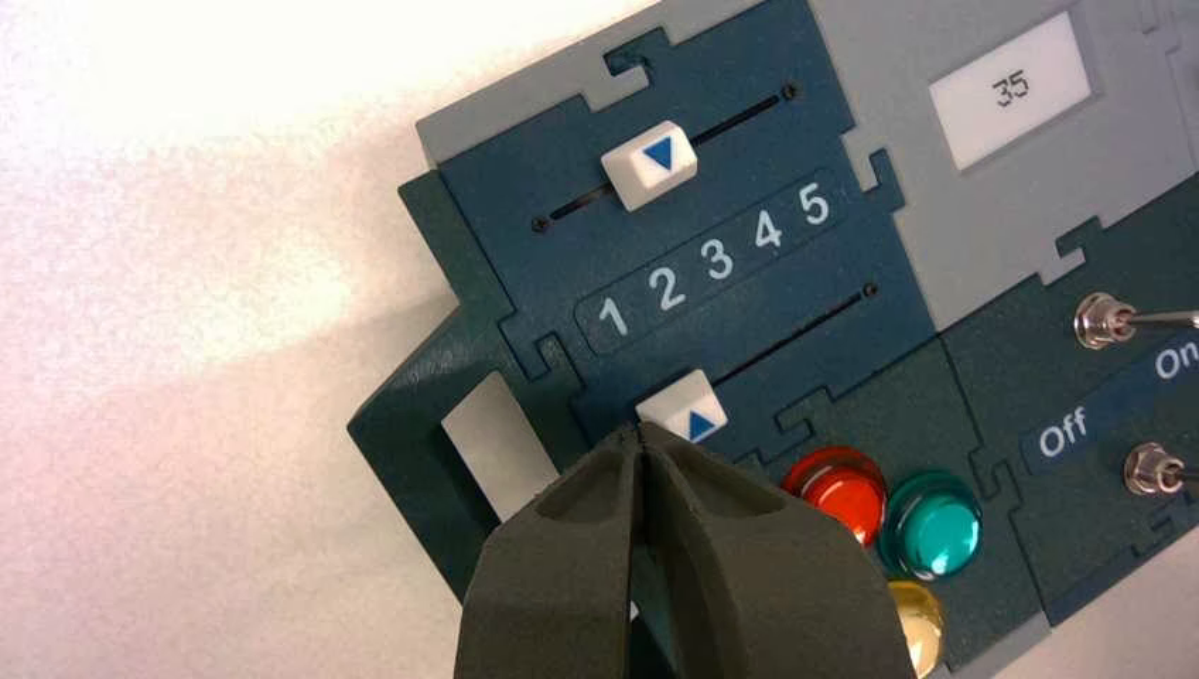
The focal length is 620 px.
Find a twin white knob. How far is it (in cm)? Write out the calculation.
Pixel: (649, 164)
Opposite edges: (613, 185), (690, 143)
Span in pixels = √((690 − 613)² + (185 − 143)²) = 88 px
Real span ≈ 1.9 cm
Distance = focal length × real span / span in pixels = 620 × 1.9 / 88 = 13.4 cm
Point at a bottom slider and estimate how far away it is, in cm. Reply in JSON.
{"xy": [685, 406], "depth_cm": 15.1}
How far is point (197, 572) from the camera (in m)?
0.22
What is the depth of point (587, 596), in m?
0.07
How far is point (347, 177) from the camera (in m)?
0.21
